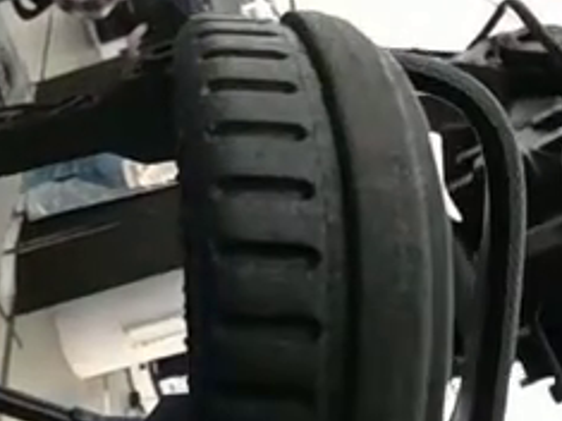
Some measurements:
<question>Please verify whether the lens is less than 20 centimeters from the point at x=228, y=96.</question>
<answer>Yes</answer>
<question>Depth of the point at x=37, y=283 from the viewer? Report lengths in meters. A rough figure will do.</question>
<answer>3.79 meters</answer>
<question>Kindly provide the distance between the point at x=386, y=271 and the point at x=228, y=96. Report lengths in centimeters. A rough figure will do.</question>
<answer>2 centimeters</answer>
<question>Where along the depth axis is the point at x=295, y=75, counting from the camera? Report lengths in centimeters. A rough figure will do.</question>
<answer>8 centimeters</answer>
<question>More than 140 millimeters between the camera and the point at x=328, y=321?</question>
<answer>No</answer>
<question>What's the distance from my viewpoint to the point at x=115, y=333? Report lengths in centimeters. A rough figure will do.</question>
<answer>390 centimeters</answer>
